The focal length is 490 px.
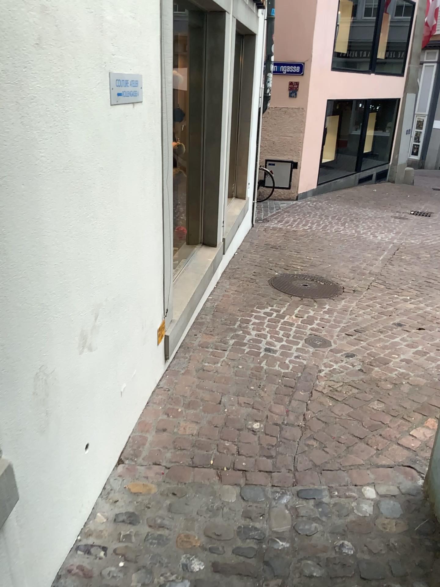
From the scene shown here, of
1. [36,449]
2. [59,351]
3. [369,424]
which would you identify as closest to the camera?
[36,449]

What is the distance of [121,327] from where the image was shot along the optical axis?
83.3 inches

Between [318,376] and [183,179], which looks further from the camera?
[183,179]

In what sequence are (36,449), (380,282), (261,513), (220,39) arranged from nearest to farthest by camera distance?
(36,449)
(261,513)
(220,39)
(380,282)

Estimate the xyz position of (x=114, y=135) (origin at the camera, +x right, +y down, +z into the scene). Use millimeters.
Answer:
(-393, -571, 1833)

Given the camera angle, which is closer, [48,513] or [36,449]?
[36,449]

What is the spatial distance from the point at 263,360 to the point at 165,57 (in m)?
1.93

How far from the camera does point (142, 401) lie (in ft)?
8.53

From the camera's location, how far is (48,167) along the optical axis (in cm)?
134

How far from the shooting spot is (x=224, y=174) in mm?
4379

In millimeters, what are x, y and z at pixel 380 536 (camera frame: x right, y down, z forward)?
(628, 970, 1895)

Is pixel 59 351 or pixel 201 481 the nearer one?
pixel 59 351

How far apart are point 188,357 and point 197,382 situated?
31cm

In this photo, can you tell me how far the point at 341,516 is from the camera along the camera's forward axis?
78.7 inches

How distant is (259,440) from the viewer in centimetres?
246

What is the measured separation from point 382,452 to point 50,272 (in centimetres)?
181

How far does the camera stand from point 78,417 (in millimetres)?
1705

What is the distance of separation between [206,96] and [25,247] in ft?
10.6

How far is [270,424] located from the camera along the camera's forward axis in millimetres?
2598

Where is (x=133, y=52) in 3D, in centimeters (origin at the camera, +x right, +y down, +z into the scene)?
(-35, -94, 196)

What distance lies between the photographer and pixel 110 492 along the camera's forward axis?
2.05 metres

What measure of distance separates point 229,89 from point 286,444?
2.93 metres

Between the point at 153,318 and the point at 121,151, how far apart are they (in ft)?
3.55
